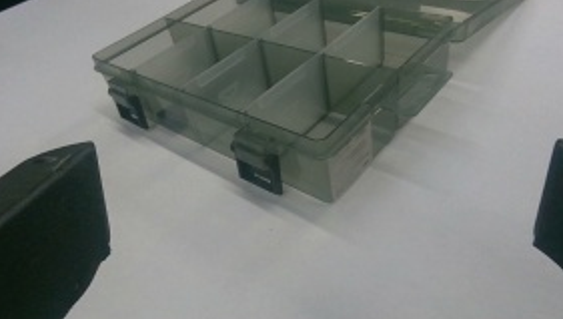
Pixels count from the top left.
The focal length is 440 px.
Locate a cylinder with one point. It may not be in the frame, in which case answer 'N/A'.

N/A

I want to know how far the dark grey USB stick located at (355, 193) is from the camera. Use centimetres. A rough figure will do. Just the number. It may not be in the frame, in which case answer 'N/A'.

N/A

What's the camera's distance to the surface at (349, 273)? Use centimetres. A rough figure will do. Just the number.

18

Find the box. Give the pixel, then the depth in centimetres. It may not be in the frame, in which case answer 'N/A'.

(297, 75), 23 cm

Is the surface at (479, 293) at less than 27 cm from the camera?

Yep.

